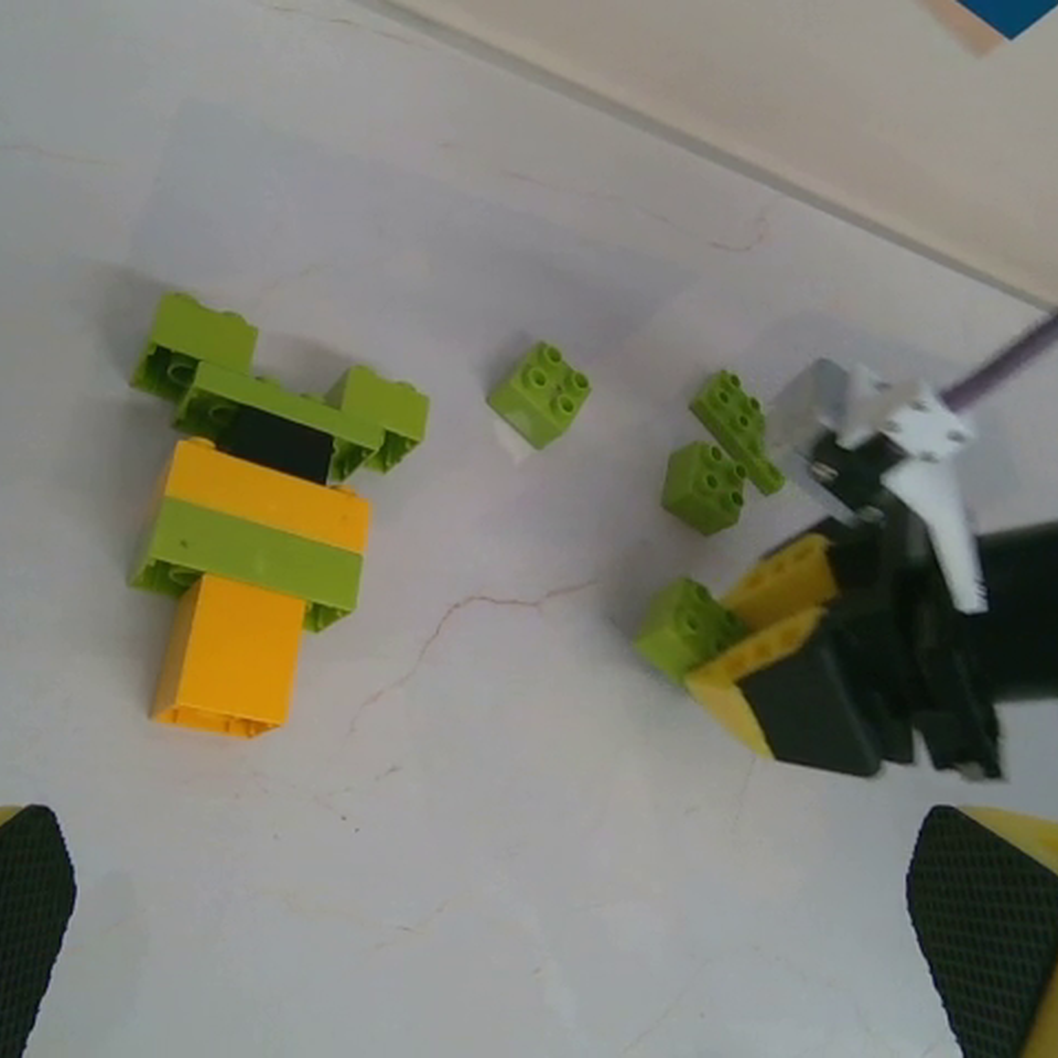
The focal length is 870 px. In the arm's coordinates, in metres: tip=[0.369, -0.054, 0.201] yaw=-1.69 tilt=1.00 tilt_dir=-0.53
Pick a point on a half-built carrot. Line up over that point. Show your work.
Half-built carrot: at (258, 541)
Spot straight below the gripper: (136, 900)
Gap right in the image ~ 0.013 m
Gap up in the image ~ 0.096 m
Image right, in the arm's axes = (cos(yaw), sin(yaw)) = (cos(-1.69), sin(-1.69)) = (-0.119, -0.993)
Image up, in the arm's axes = (-sin(yaw), cos(yaw)) = (0.993, -0.119)
Move = gap right * image right + gap up * image up = 0.013 * (-0.119, -0.993) + 0.096 * (0.993, -0.119) = (0.094, -0.024) m
Goal = tip + move = (0.369, -0.054) + (0.094, -0.024) = (0.463, -0.078) m
Length of the move = sqrt(0.094**2 + (-0.024)**2) = 0.097 m
Lined up already (within 0.02 m)? 0.097 >= 0.02, so no
